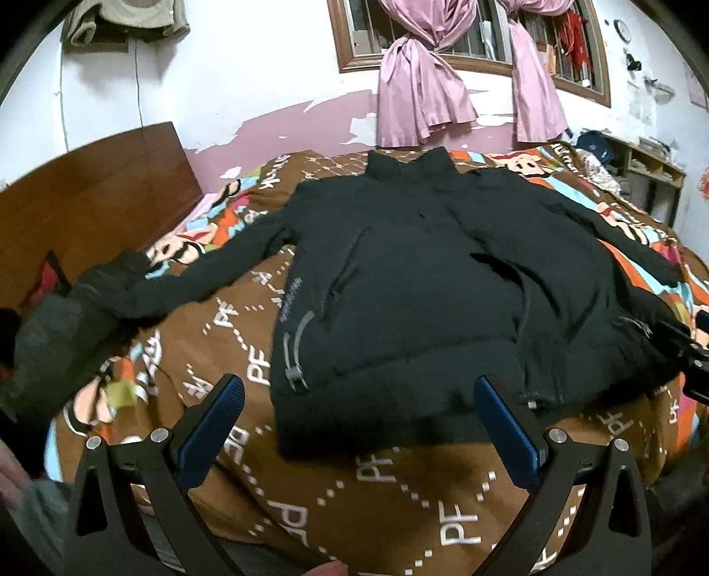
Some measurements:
Query: For this image, determine the depth of the spot at 512,449.
A: 6.6cm
B: 9.4cm
C: 4.6cm
D: 3.2cm
Result: A
Query: How far from the camera would you say the grey drawcord @ 295,355 is?
A: 17.2cm
B: 105.1cm
C: 31.4cm
D: 57.4cm
Result: A
Query: Can you tell how far the bed @ 399,488 is from the camera?
A: 12.1cm
B: 6.4cm
Result: A
Query: How much distance lies between the bed @ 399,488 and the grey drawcord @ 295,355, point to point?
A: 30.2cm
B: 10.6cm
C: 51.2cm
D: 17.9cm
Result: B
Query: Depth reading at the spot at 539,367?
A: 64.9cm
B: 38.7cm
C: 23.1cm
D: 13.8cm
Result: D
Query: Tell me how far into the scene the spot at 337,140 sits, measured from the camera.
A: 55.3cm
B: 456.0cm
C: 225.7cm
D: 111.8cm
Result: D
Query: Say which is more distant from the camera: the spot at 246,253 or the spot at 185,313.
A: the spot at 185,313
B: the spot at 246,253
Result: B
